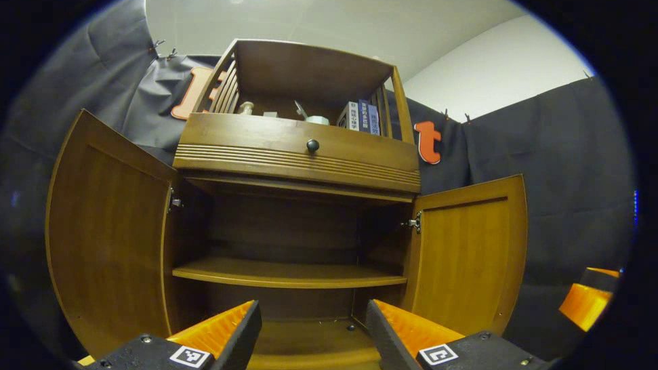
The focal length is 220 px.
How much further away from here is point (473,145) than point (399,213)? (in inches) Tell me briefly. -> 20.8 inches farther.
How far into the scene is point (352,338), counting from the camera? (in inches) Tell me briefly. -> It's 19.9 inches away.
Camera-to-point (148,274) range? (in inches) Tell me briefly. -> 9.0 inches.
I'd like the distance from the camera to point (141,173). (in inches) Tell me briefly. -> I'd estimate 9.2 inches.
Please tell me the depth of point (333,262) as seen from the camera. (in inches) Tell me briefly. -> 27.0 inches or so.
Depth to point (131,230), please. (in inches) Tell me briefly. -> Around 8.0 inches.
